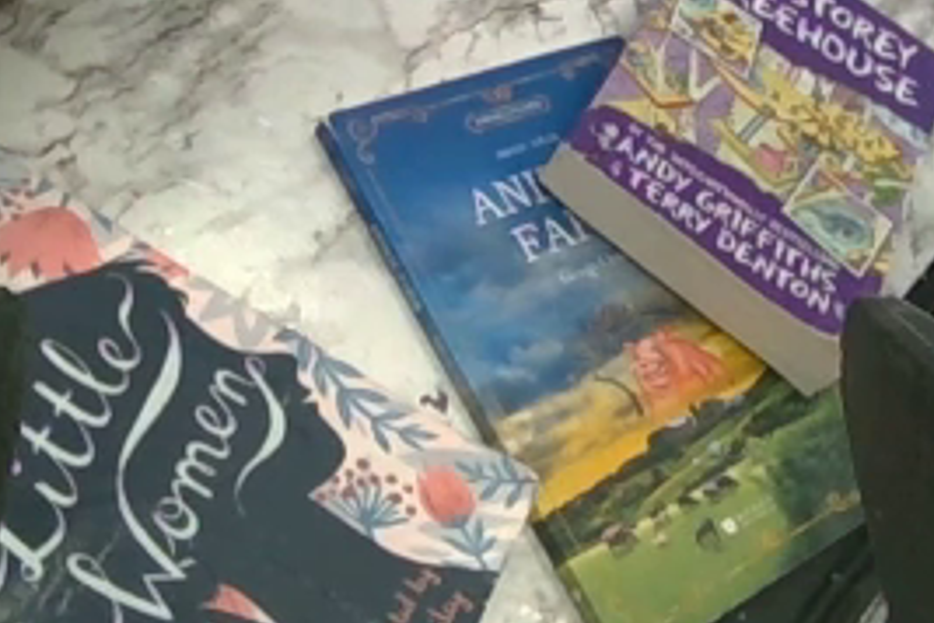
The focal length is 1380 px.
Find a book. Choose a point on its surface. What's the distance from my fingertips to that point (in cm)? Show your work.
Where the fingertips would meet: pixel (432, 328), depth ~ 14.9 cm
Book: pixel (697, 477), depth ~ 46.7 cm
Forward = object depth - fingertip depth = 46.7 - 14.9 = 31.8 cm
Right of the fingertips ~ 7.6 cm
Down from the fingertips ~ 9.1 cm
Straight-line distance = sqrt(forward**2 + right**2 + down**2) = sqrt(31.8**2 + 7.6**2 + 9.1**2) = 33.9 cm
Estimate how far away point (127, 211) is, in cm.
44.0
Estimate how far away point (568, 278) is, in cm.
48.7
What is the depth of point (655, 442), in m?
0.47
